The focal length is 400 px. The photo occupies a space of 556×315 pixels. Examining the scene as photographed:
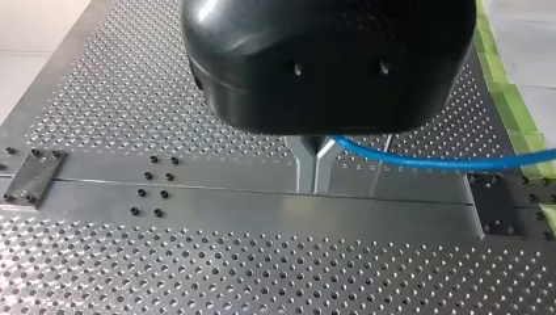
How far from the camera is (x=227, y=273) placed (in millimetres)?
469

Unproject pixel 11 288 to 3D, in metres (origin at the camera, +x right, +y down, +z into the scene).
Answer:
(-0.310, 0.135, 0.455)

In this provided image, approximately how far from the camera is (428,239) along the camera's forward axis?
1.649 feet

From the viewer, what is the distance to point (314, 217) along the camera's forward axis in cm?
52.1

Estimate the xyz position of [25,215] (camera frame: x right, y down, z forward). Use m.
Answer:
(-0.332, 0.060, 0.517)

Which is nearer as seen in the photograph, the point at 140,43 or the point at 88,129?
the point at 88,129

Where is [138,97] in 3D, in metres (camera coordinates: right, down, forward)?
(-0.240, -0.120, 0.667)

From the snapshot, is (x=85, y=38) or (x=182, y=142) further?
(x=85, y=38)

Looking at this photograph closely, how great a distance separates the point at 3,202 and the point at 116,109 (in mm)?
211

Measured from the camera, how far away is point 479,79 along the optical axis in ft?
2.32

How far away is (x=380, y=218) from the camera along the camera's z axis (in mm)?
521

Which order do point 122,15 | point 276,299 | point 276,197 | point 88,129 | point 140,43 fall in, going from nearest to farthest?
1. point 276,299
2. point 276,197
3. point 88,129
4. point 140,43
5. point 122,15

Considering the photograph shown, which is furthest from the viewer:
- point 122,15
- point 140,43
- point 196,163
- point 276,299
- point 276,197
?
point 122,15

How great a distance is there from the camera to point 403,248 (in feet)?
1.62

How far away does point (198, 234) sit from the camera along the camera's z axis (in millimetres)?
505

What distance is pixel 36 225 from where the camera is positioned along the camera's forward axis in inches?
20.02

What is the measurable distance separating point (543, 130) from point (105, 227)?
0.66 metres

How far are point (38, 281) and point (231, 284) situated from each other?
222 millimetres

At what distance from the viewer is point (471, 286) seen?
0.46 meters

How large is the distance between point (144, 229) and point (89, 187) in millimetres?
110

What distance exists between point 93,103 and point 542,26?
89.7cm

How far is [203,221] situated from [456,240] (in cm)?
32.1

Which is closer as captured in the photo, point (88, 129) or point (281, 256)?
point (281, 256)
